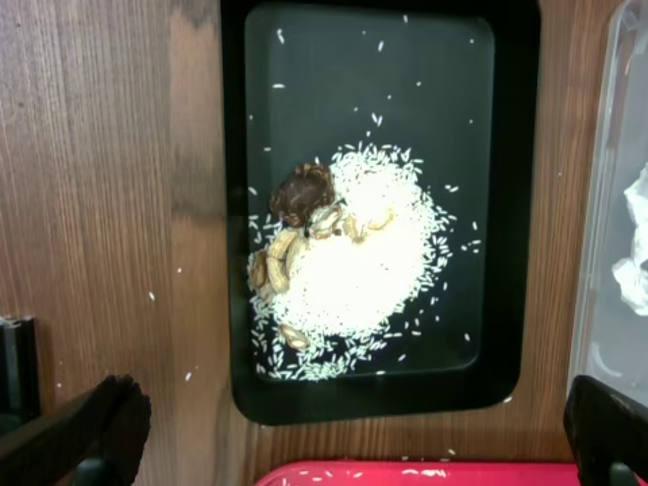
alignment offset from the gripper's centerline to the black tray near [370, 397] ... right: 0.9 cm / down: 16.5 cm
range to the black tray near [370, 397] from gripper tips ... 23.2 cm
